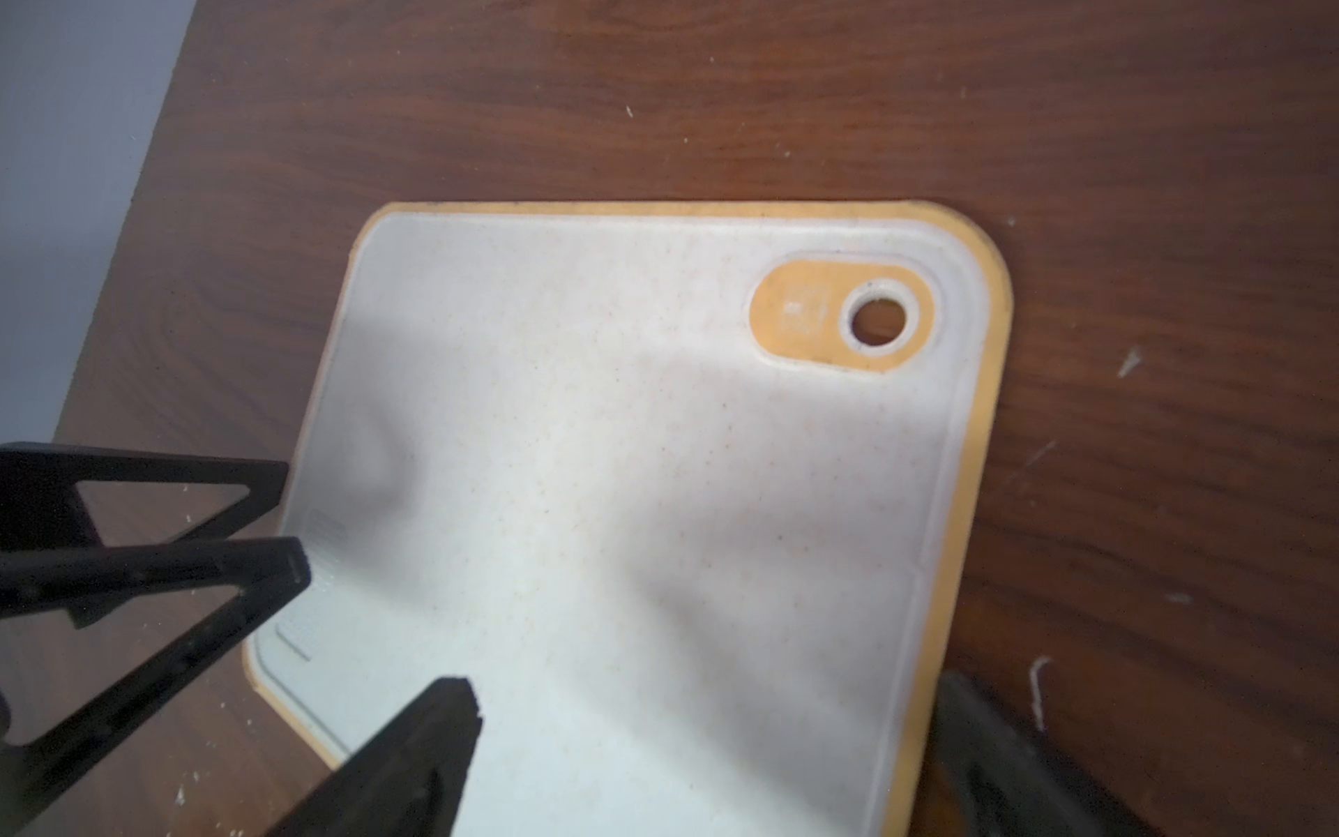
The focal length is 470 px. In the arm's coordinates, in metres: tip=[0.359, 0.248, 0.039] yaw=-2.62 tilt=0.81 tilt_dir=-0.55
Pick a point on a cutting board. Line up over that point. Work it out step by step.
Cutting board: pixel (630, 503)
Where the gripper would land: (724, 663)
Gap right in the picture: about -0.028 m
Gap up in the picture: about 0.036 m
Picture right, in the arm's axes = (cos(yaw), sin(yaw)) = (cos(-2.62), sin(-2.62)) = (-0.867, -0.498)
Picture up, in the arm's axes = (-sin(yaw), cos(yaw)) = (0.498, -0.867)
Move = gap right * picture right + gap up * picture up = -0.028 * (-0.867, -0.498) + 0.036 * (0.498, -0.867) = (0.042, -0.017) m
New position = tip + move = (0.359, 0.248) + (0.042, -0.017) = (0.401, 0.231) m
Distance to move = sqrt(0.042^2 + (-0.017)^2) = 0.045 m
Already lined up (within 0.02 m)? 0.045 >= 0.02, so no
